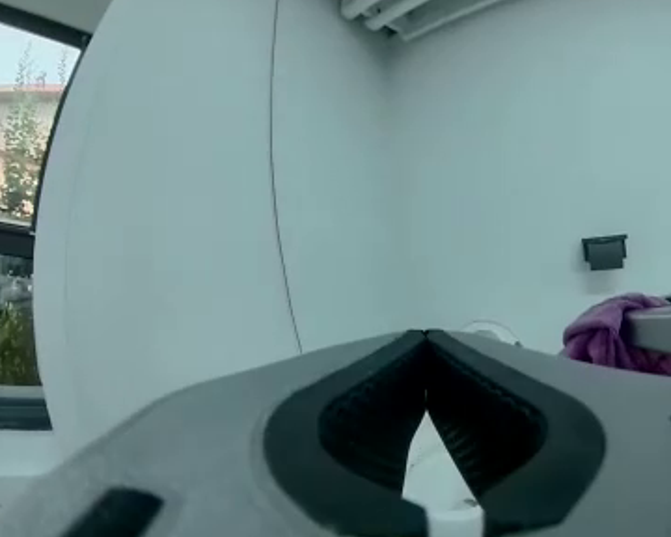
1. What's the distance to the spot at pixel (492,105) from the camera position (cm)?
109.8cm.
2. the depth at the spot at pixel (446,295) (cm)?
139.7cm.
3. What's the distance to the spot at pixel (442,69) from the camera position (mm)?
1301mm.
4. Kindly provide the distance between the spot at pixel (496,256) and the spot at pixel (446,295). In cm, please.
34.0cm.
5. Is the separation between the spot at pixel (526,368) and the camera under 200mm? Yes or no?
Yes.
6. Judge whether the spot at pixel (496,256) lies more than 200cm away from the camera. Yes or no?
No.
